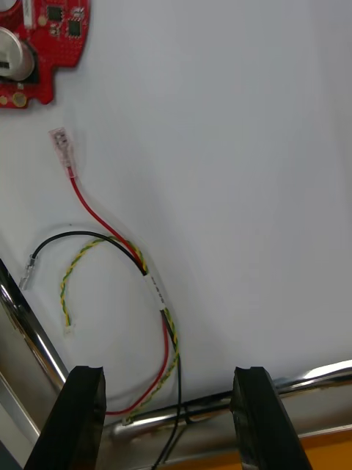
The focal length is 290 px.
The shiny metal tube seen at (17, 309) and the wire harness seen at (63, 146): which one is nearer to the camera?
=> Of the shiny metal tube seen at (17, 309) and the wire harness seen at (63, 146), the shallower in depth is the wire harness.
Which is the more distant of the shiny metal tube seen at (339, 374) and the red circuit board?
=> Measured from the camera, the farther of the shiny metal tube seen at (339, 374) and the red circuit board is the shiny metal tube.
